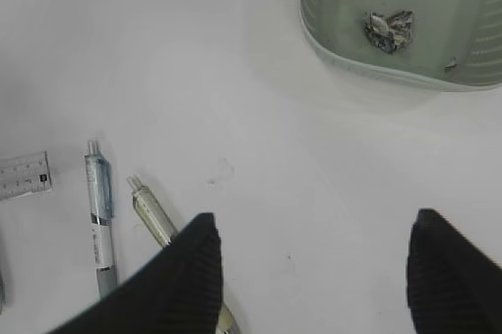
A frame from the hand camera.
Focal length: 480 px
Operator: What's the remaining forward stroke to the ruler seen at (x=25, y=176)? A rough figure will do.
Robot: Approx. 225 mm.
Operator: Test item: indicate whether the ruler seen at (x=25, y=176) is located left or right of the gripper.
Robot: Left.
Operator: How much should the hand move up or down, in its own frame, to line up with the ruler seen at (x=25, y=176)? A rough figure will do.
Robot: 115 mm down.
